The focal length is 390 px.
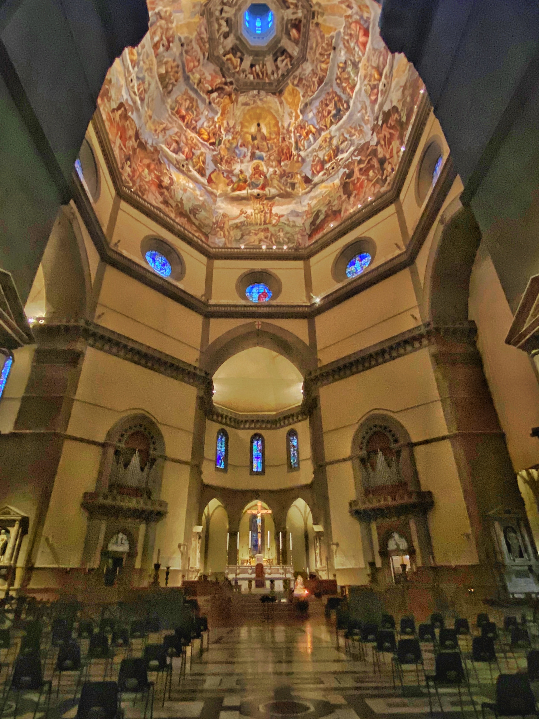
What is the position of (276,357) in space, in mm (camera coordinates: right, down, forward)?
(431, -75, 27663)

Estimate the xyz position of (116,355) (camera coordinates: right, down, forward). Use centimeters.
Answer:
(-662, -14, 1688)

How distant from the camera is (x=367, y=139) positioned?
852 inches

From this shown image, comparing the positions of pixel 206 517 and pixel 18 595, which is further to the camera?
pixel 206 517

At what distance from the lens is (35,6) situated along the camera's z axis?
7.12 meters

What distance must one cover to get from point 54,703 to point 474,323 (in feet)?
54.4

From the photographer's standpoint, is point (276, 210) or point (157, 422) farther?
point (276, 210)

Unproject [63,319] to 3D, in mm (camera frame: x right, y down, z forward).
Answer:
(-8419, -1577, 15950)

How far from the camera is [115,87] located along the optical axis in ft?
60.5

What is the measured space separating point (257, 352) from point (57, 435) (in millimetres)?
15404

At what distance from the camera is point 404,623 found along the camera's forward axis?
6.87 meters

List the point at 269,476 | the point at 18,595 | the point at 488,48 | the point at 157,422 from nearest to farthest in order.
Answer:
1. the point at 488,48
2. the point at 18,595
3. the point at 157,422
4. the point at 269,476

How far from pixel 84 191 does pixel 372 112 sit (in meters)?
15.0

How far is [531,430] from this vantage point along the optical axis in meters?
11.8

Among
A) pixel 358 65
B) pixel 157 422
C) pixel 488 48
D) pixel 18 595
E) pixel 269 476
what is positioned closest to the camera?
pixel 488 48

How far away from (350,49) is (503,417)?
20355mm

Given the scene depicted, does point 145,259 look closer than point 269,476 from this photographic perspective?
Yes

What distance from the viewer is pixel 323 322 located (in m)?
21.1

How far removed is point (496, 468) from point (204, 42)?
2698 cm

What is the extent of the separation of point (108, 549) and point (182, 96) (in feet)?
78.2

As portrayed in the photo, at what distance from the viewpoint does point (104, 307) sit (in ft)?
56.4

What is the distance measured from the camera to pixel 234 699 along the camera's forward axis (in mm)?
4723

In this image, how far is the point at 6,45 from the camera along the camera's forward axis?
6525 millimetres
